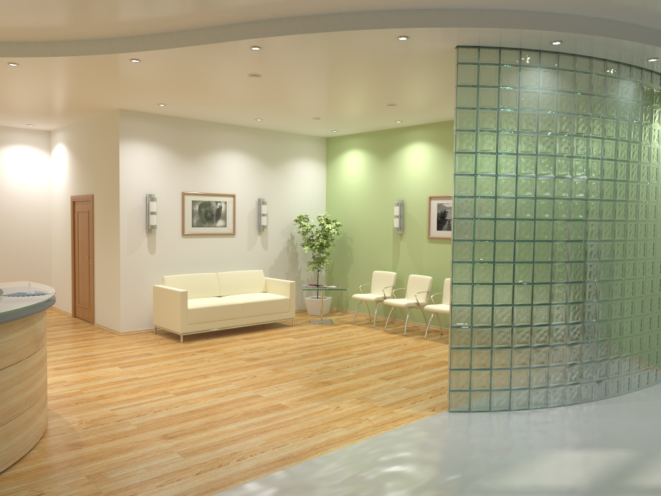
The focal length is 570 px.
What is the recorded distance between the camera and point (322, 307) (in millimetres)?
9853

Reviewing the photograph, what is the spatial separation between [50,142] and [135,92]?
445 cm

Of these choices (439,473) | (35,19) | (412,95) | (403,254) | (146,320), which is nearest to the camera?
(439,473)

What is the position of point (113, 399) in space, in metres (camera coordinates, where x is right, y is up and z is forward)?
(-2.11, -1.48, 5.58)

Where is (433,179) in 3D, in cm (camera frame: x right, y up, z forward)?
(167, 112, 929)

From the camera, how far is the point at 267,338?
8.46 metres

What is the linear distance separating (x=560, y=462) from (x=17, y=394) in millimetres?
3996

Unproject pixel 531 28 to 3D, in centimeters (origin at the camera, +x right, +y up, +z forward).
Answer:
(164, 180, 468)

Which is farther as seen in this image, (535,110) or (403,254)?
(403,254)

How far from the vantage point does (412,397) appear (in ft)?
18.9

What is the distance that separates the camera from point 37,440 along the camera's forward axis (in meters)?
4.45

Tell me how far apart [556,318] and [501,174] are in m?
1.49

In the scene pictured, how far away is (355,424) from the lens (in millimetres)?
4983

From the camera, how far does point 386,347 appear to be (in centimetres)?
801

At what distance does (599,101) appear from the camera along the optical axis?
553 centimetres

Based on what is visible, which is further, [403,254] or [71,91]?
[403,254]

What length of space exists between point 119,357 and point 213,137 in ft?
13.1

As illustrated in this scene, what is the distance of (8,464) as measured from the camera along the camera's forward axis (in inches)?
158

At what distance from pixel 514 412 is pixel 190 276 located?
17.7 feet

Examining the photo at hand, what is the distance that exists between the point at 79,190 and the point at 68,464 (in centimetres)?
655

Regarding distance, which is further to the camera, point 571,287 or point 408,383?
point 408,383

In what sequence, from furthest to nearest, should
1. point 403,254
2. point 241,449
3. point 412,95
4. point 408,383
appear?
point 403,254 → point 412,95 → point 408,383 → point 241,449

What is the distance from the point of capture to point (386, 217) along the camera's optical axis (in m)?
10.1
